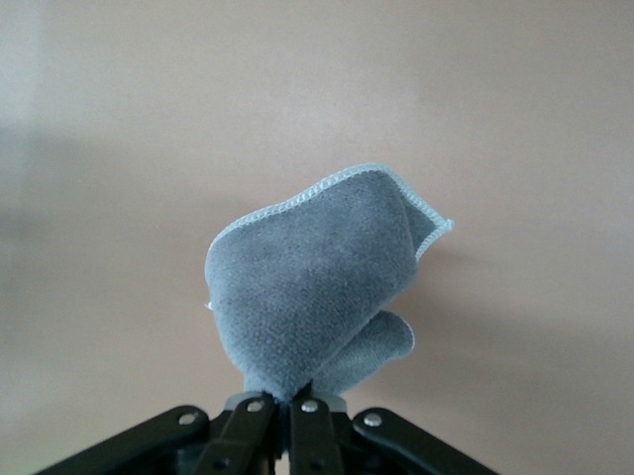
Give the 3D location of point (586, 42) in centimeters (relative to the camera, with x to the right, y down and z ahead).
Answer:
(25.0, -18.5, 35.6)

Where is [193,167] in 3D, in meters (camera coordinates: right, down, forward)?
(-0.144, -0.082, 0.438)

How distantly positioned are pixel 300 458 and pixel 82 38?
538 millimetres

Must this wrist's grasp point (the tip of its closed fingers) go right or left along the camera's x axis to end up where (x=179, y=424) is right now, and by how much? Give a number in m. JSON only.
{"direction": "left", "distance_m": 0.028}

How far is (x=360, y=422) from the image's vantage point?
0.109 m

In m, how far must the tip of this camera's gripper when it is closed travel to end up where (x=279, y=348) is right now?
0.048

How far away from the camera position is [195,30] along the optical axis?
42.4cm

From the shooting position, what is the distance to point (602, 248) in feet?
1.210

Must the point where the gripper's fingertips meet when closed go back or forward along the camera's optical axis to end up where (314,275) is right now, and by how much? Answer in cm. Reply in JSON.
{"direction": "back", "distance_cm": 2.2}

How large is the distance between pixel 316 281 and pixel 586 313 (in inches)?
14.21

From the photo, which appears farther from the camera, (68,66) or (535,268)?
(68,66)

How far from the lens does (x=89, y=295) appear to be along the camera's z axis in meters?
0.478

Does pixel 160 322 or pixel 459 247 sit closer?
pixel 459 247

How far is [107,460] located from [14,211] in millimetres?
527

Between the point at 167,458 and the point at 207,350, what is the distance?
37.4 cm

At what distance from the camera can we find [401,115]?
1.288 feet

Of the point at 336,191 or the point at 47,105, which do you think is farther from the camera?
the point at 47,105

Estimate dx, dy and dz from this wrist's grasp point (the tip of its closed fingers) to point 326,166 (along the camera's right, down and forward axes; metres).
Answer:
(0.018, -0.137, 0.247)

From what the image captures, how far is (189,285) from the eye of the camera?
0.452m

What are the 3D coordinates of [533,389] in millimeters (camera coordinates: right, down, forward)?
(221, 156, 393)

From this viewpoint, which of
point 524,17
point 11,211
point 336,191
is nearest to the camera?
point 336,191

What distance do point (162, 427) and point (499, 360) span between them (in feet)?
1.241

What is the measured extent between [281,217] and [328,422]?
0.090 metres

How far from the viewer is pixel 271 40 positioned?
0.410 m

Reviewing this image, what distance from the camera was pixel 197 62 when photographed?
0.427 m

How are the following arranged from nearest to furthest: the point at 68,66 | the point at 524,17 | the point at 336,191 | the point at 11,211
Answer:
the point at 336,191 < the point at 524,17 < the point at 68,66 < the point at 11,211

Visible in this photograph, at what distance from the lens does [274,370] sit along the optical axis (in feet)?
0.394
